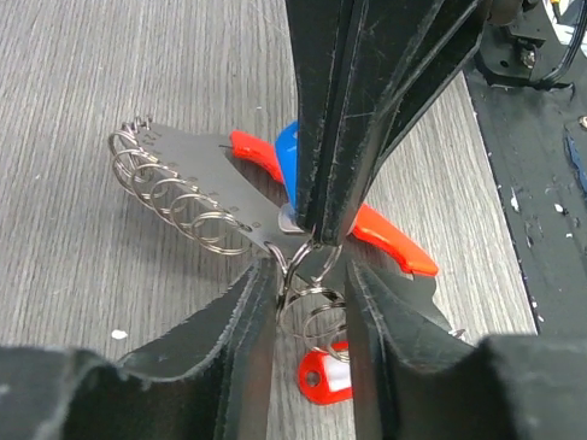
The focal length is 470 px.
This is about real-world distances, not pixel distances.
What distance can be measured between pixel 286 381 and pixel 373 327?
0.112 metres

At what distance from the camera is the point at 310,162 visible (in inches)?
4.69

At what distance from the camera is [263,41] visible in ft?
0.910

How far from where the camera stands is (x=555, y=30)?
330 mm

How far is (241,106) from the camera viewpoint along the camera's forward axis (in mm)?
251

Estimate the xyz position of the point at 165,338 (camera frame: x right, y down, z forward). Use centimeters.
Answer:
(-2.3, 2.1, 8.7)

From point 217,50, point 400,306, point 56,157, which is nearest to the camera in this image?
point 400,306

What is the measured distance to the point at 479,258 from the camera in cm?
23.4

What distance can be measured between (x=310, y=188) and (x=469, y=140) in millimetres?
182

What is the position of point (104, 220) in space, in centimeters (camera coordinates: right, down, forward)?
(-8.1, 0.0, 20.9)

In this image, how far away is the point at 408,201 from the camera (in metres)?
0.242

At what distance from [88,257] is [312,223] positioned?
0.373 feet

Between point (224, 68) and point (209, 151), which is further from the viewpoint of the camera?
point (224, 68)

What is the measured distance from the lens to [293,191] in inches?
5.46

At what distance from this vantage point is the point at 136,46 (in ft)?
0.846

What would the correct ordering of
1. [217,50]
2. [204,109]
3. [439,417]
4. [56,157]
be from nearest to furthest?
[439,417], [56,157], [204,109], [217,50]

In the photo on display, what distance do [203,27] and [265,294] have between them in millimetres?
212

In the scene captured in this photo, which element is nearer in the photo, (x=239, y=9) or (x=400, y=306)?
(x=400, y=306)

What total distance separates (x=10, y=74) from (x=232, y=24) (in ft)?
0.392

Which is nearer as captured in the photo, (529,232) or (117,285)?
(117,285)

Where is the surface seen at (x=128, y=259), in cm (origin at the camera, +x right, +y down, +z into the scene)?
(-6.9, 1.7, 20.2)

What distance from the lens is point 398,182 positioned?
0.810 ft

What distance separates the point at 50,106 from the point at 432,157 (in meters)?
0.197
